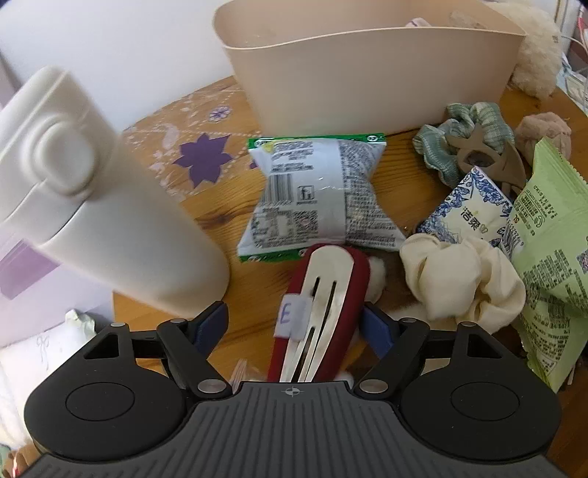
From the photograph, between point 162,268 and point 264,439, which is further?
point 162,268

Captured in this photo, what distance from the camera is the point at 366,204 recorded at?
14.4 cm

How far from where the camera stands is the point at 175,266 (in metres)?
0.137

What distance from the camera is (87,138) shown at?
0.068 m

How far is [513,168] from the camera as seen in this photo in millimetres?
136

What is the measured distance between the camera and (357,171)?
146mm

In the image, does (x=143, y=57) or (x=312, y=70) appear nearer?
(x=312, y=70)

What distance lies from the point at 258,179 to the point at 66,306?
50.2 cm

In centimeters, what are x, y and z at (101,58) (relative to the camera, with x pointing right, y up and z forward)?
(-26.1, 25.3, 24.2)

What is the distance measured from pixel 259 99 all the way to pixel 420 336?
15.9 cm

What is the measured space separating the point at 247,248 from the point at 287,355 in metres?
0.062

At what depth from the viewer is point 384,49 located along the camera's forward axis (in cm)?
13.4

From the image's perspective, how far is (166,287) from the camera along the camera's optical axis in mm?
140

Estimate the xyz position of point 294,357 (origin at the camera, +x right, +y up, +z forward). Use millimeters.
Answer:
(2, -53, 119)

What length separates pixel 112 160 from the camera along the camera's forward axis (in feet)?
0.278

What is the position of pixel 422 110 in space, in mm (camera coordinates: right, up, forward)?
(112, 112, 194)

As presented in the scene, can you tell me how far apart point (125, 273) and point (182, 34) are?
33.7cm

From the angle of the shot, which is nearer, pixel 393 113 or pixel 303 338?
pixel 303 338

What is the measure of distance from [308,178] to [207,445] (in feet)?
0.425

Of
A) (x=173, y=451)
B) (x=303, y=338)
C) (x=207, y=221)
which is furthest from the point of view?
(x=207, y=221)

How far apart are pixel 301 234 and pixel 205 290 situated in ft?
0.242

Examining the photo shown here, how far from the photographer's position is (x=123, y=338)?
0.077 meters

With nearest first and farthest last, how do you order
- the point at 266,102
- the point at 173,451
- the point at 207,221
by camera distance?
the point at 173,451 → the point at 266,102 → the point at 207,221
